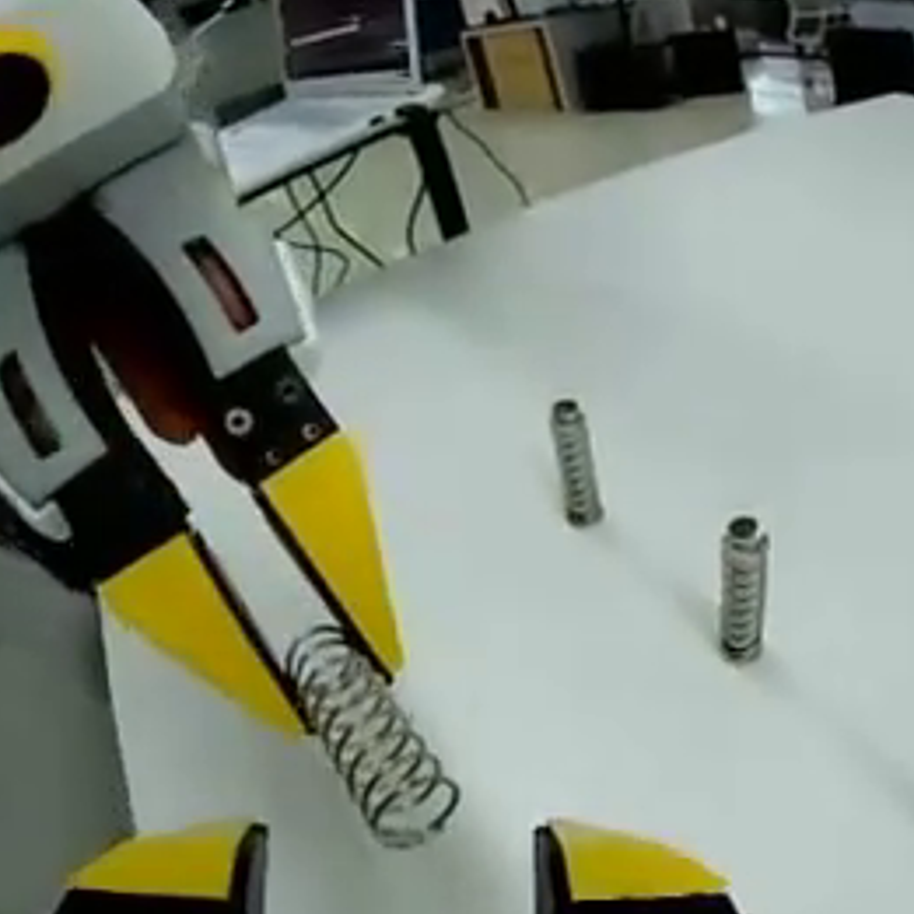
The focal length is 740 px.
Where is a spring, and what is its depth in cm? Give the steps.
Pixel: (348, 705)
Edge pixels: (331, 760), (404, 711)
Apparent size = √((404 − 331)² + (760 − 711)²) = 88 px
Physical size ≈ 1.6 cm
Distance from the camera = focal length × physical size / apparent size = 740 × 1.6 / 88 = 13.5 cm
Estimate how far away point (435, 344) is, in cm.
49.8
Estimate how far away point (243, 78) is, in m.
5.315
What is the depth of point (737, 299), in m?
0.431
